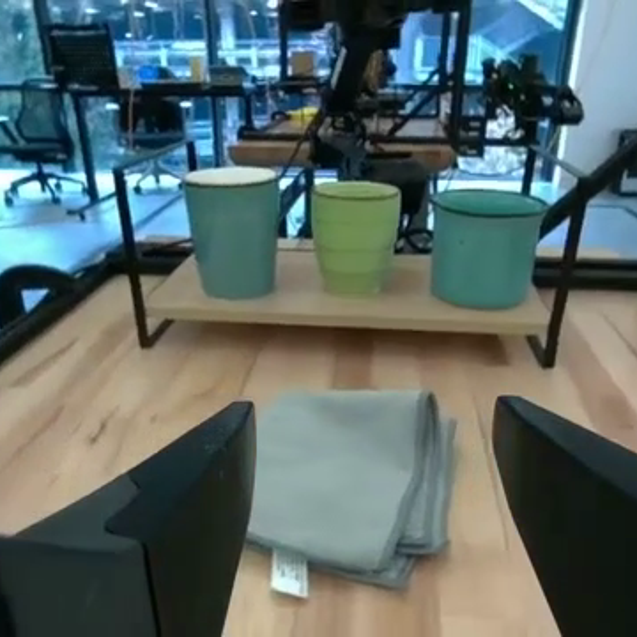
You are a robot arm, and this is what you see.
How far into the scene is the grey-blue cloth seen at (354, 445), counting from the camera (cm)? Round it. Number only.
41
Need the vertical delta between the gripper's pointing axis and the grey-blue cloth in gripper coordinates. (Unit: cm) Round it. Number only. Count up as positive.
-16
